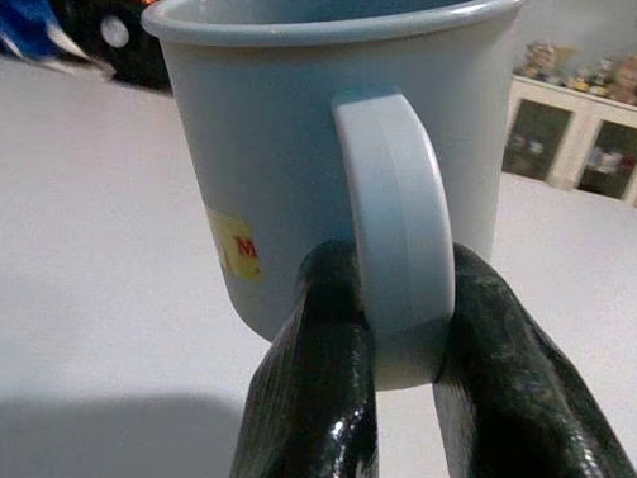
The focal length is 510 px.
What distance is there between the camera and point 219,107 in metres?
0.102

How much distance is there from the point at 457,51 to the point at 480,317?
0.049 m

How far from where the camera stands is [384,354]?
7.1 cm

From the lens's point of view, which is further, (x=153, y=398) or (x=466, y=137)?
(x=153, y=398)

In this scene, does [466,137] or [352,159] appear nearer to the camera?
[352,159]

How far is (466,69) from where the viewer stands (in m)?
0.092

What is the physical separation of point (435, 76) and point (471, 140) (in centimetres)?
2.2

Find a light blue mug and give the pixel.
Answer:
[327, 136]

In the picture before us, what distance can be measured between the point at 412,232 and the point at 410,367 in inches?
0.80

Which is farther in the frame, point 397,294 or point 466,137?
point 466,137

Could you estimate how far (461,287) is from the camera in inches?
2.87

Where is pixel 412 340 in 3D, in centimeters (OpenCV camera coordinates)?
(1.3, 1.4, 7.0)

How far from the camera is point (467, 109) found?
3.90 inches

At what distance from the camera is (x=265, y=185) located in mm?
106

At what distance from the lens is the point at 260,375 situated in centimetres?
6.6

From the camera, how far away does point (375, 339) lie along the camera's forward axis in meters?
0.069

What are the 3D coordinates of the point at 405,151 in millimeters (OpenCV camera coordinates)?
(12, -12, 71)
